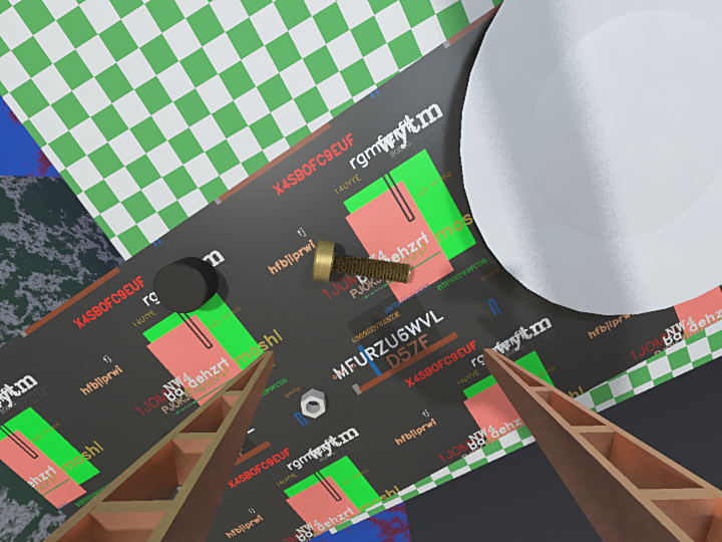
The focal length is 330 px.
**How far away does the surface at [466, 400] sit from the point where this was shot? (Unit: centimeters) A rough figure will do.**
30 cm

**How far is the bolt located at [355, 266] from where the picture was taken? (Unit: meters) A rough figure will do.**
0.24 m

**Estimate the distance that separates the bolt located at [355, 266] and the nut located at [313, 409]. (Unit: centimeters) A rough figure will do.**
14 cm

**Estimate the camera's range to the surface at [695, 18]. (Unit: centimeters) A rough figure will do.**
22 cm

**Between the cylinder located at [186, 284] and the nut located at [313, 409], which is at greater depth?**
The nut

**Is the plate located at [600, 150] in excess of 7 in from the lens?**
Yes

